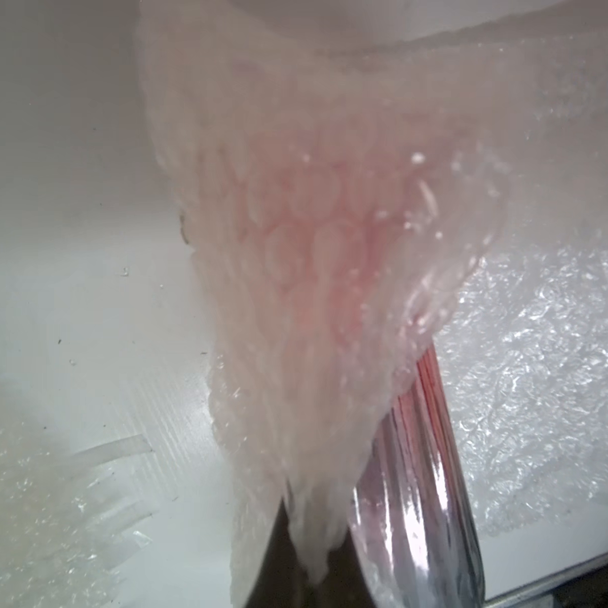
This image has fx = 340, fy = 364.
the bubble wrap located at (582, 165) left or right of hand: Right
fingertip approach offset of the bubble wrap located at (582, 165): 14.5 centimetres
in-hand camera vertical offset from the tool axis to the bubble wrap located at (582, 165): Up: 6.5 centimetres
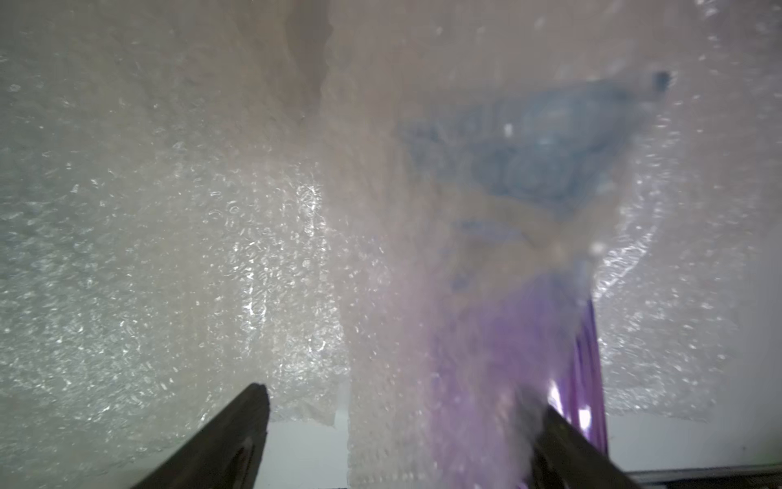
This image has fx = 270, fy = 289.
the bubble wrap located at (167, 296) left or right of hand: Left
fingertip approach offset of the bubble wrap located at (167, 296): 9.2 centimetres
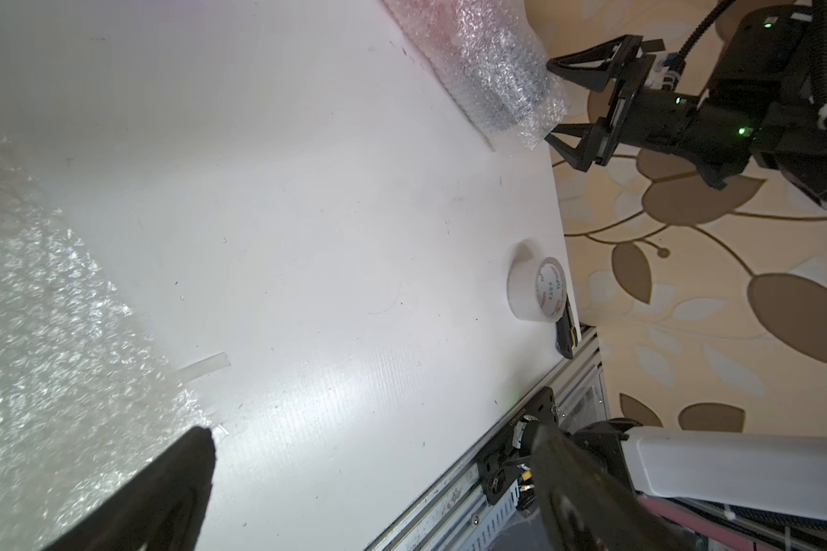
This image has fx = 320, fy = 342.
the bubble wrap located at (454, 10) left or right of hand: Right
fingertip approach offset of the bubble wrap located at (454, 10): 39.6 centimetres
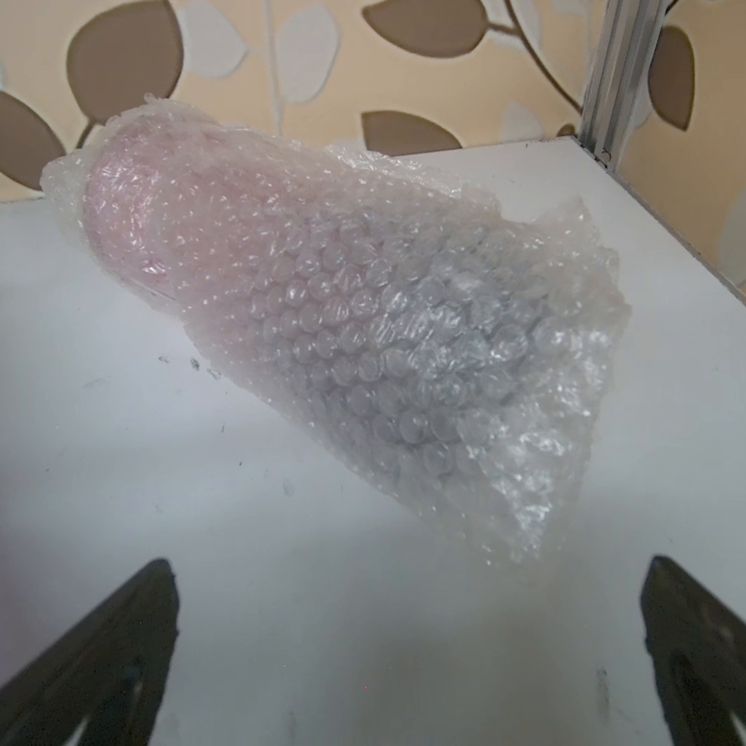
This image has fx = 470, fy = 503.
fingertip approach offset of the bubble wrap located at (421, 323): 7.7 centimetres
